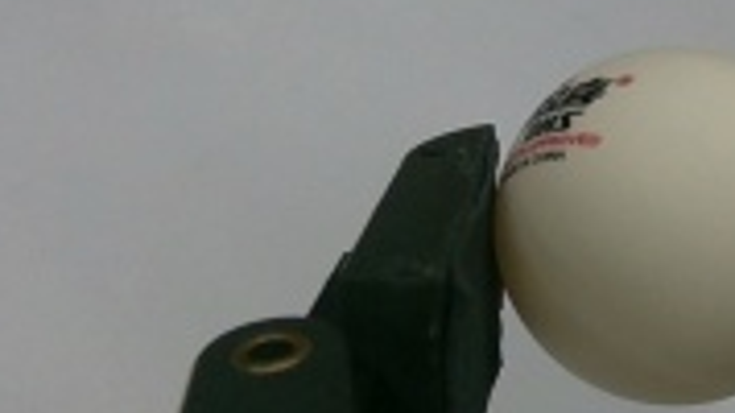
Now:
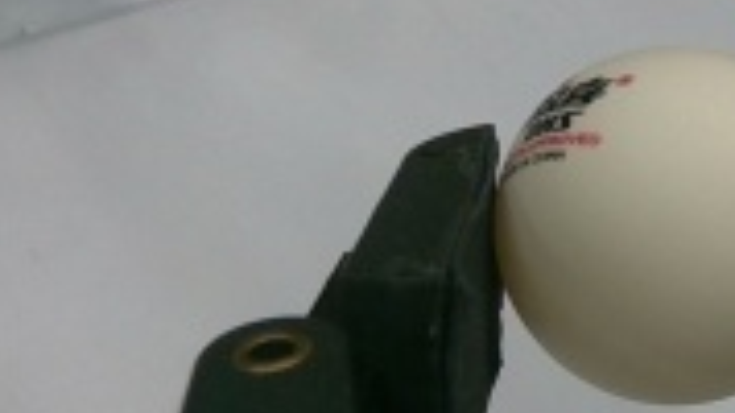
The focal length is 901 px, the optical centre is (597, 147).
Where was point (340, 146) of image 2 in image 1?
out of view
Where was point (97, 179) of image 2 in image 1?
out of view
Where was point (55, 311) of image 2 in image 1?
out of view
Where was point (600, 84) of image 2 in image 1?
on the gripper
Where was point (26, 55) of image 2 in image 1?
out of view
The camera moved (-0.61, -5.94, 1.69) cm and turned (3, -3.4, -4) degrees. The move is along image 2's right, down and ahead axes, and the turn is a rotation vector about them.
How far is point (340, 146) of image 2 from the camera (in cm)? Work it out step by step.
Same point in image 1: out of view, so can't triangulate
Depth by eye ≈ 29.9 cm
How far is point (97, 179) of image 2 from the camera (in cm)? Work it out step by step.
Same point in image 1: out of view, so can't triangulate
Depth by eye ≈ 26.5 cm
